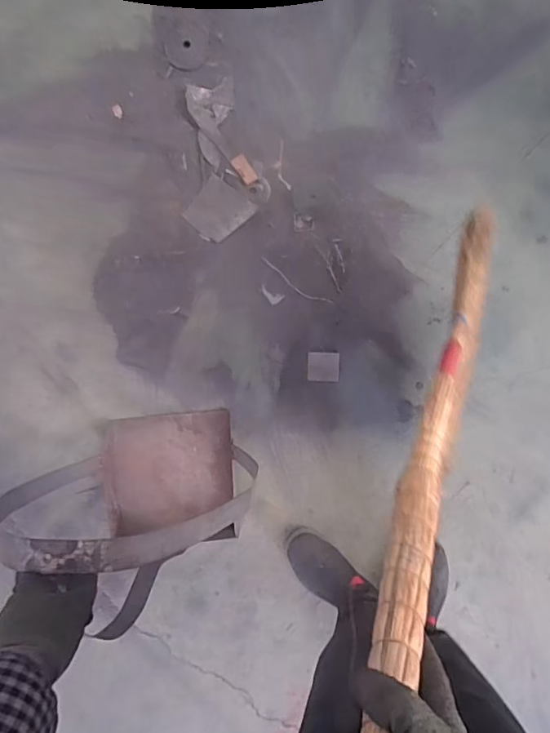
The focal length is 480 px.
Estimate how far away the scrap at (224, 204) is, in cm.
100.3
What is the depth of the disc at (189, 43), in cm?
99.5
